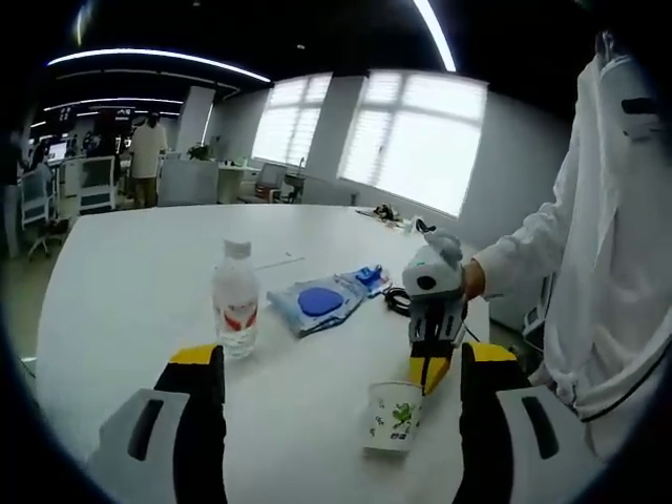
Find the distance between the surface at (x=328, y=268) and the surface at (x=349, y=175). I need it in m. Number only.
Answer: 2.59
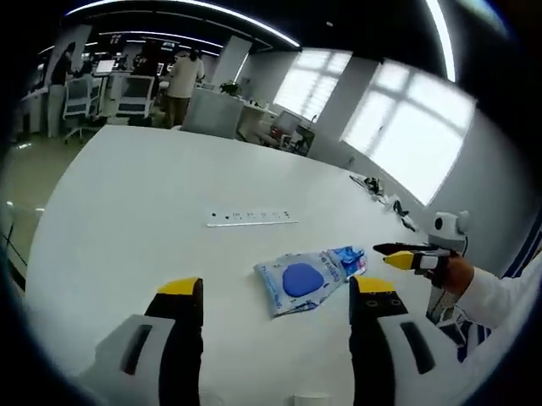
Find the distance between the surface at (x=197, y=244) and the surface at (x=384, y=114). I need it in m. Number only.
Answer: 2.87
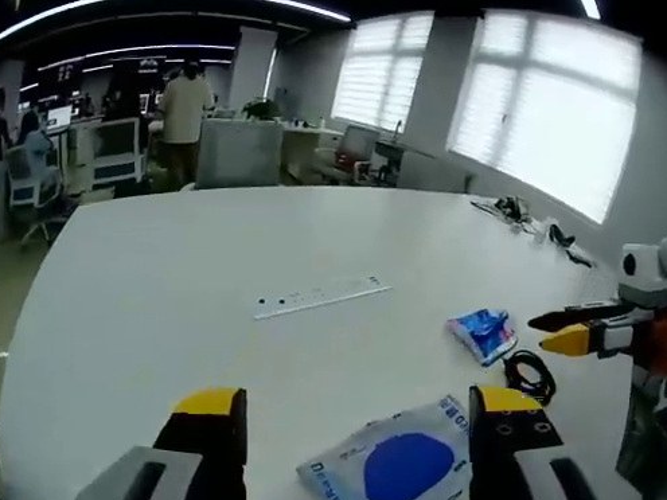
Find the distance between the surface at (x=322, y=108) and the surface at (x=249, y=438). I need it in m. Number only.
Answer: 5.13
